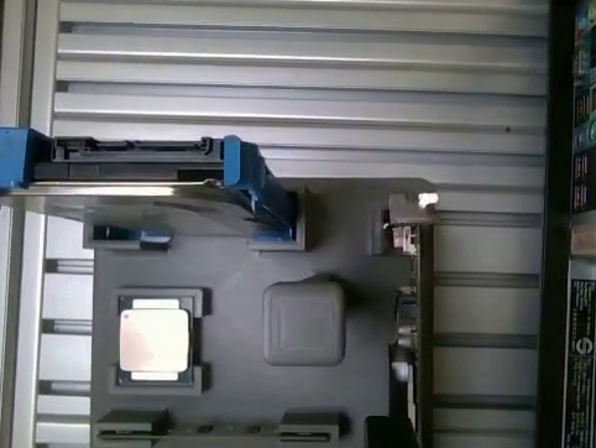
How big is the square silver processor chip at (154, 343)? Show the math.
Actual size ≈ 4.3 cm
Endpoints: (154, 310), (154, 380)
Size in the image = 380 - 310 = 70 px
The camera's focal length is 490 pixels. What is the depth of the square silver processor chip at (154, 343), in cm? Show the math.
Distance = focal length * actual size / size in the image = 490 * 4.3 / 70 = 30.1 cm
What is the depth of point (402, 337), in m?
0.242
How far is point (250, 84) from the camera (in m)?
0.324
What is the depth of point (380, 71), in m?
0.324
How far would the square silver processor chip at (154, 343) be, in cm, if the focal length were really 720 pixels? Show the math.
Distance = focal length * actual size / size in the image = 720 * 4.3 / 70 = 44.2 cm
